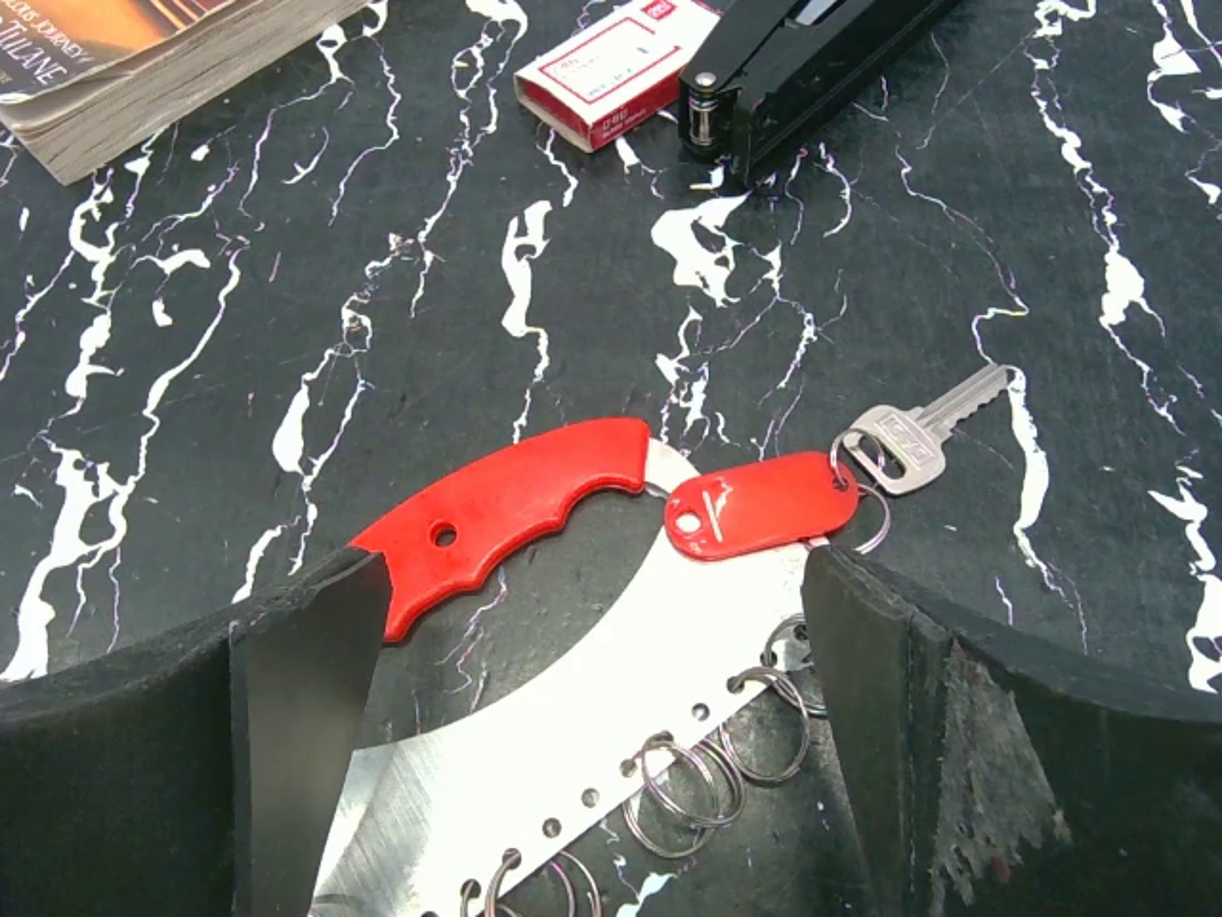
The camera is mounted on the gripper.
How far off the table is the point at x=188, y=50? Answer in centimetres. ~1.9 centimetres
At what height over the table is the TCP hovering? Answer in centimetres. ~3.8 centimetres
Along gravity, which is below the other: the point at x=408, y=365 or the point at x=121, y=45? the point at x=408, y=365
